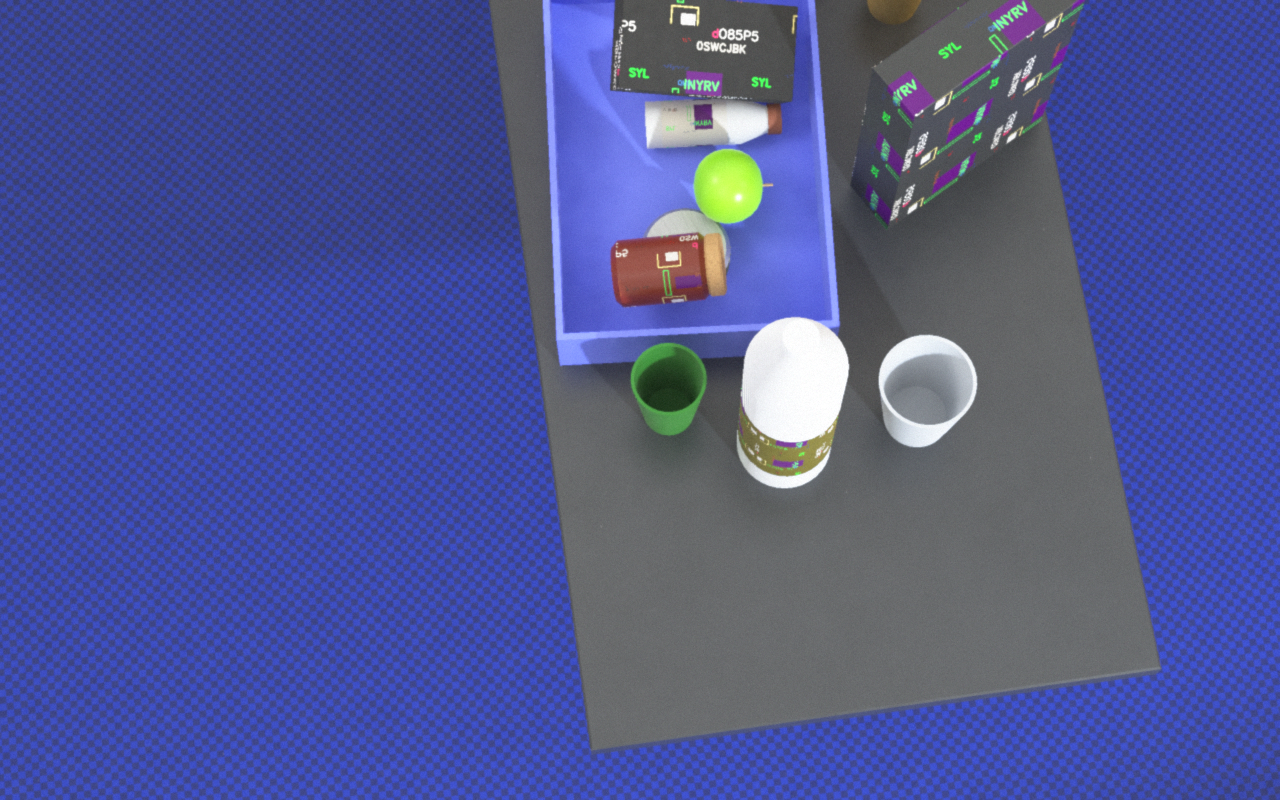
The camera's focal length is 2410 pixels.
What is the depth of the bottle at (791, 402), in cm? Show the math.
Physical size ~ 8.6 cm
Edges: (741, 391), (838, 413)
Apparent size = sqrt((838 - 741)**2 + (413 - 391)**2) = 99 px
Depth = focal length * physical size / apparent size = 2410 * 8.6 / 99 = 209.4 cm
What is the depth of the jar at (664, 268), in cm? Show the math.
Physical size ~ 10.4 cm
Edges: (611, 274), (724, 263)
Apparent size = sqrt((724 - 611)**2 + (274 - 263)**2) = 114 px
Depth = focal length * physical size / apparent size = 2410 * 10.4 / 114 = 219.9 cm
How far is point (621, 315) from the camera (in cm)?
229.3
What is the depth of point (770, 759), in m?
2.773
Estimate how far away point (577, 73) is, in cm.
236.7
